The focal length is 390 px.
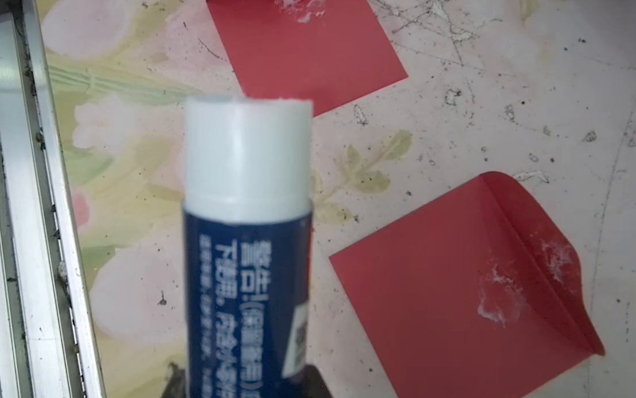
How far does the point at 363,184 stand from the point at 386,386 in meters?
0.11

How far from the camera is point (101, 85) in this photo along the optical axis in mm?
247

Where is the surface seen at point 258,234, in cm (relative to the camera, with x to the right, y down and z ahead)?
(-1.0, 0.5, 6.0)

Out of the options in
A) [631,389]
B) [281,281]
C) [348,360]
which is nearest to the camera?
[281,281]

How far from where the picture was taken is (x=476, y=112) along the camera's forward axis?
28.2 centimetres

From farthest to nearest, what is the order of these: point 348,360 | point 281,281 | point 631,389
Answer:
point 631,389
point 348,360
point 281,281

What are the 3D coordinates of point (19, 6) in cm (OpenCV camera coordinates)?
(-22.9, -13.8, 24.8)

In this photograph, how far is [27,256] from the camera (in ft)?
0.72

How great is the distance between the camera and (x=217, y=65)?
0.862 ft

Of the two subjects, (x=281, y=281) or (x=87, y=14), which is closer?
(x=281, y=281)

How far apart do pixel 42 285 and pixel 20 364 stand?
44 millimetres

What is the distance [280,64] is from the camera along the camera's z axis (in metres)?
0.27

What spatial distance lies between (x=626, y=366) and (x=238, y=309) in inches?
10.95

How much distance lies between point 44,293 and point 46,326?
19 millimetres

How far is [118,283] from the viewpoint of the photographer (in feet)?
0.74

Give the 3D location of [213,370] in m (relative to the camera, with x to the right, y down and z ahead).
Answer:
(-0.018, 0.027, 0.066)

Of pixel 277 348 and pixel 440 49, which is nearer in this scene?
pixel 277 348

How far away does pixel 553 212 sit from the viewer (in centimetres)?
27.6

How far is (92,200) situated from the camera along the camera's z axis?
0.23 metres

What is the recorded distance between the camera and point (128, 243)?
232 mm

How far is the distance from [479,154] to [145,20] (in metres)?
0.25

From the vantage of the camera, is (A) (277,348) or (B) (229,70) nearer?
(A) (277,348)
